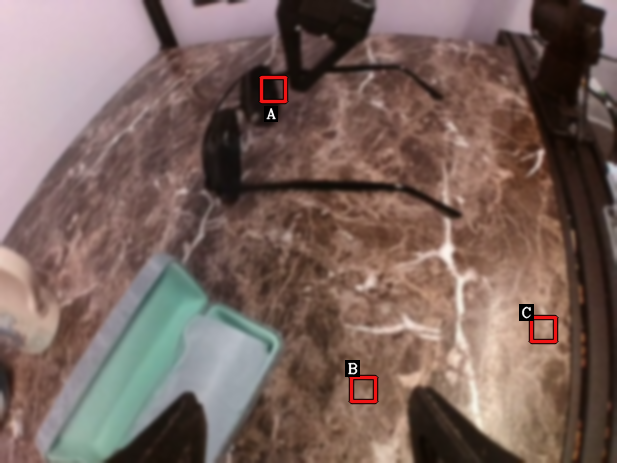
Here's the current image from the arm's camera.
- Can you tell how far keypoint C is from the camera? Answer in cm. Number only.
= 19.4
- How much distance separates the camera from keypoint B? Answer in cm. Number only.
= 20.2
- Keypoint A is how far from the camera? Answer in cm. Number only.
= 26.0
